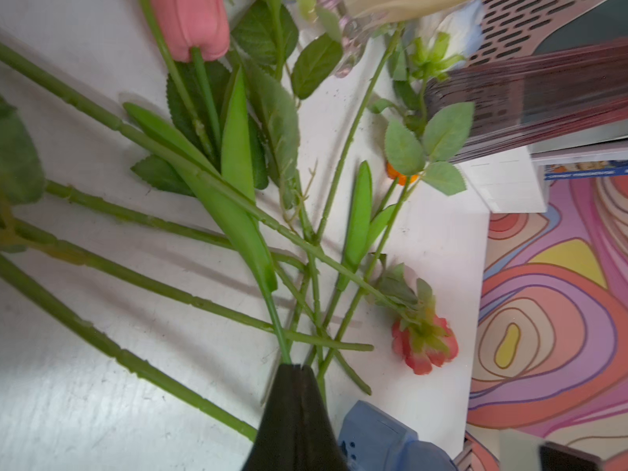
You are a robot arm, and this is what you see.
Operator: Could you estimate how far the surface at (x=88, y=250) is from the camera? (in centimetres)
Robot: 11.0 centimetres
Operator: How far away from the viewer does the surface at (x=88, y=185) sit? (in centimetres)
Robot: 10.8 centimetres
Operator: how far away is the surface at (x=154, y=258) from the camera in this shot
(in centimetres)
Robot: 13.0 centimetres
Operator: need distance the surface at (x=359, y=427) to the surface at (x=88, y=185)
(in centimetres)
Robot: 28.0 centimetres
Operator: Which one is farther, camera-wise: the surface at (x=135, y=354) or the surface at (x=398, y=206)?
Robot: the surface at (x=398, y=206)
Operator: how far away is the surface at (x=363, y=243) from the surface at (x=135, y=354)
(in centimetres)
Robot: 18.8 centimetres
